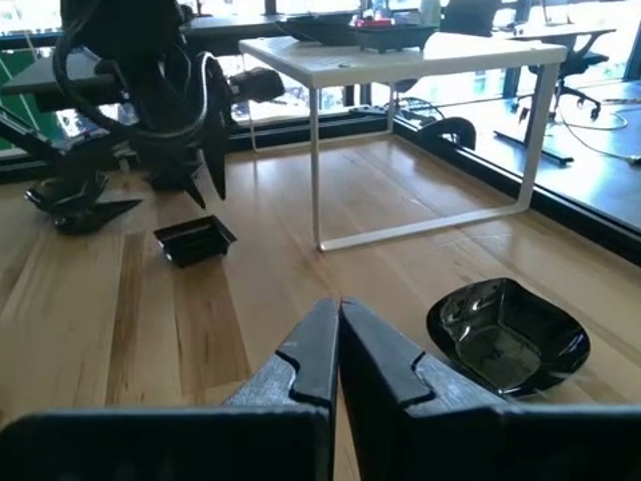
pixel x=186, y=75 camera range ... 1.0 feet
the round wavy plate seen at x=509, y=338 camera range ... 0.9 feet
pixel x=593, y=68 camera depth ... 12.7 feet
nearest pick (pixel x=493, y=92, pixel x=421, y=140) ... Pixel x=421, y=140
